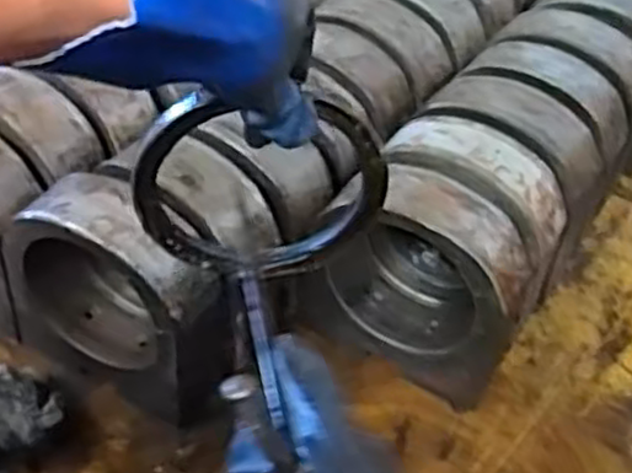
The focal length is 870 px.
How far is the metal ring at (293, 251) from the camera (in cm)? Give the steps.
Opposite edges: (131, 185), (388, 185)
Real size ~ 16.3 cm
Apparent size = 388 - 131 = 257 px
Depth = focal length * real size / apparent size = 870 * 16.3 / 257 = 55.2 cm
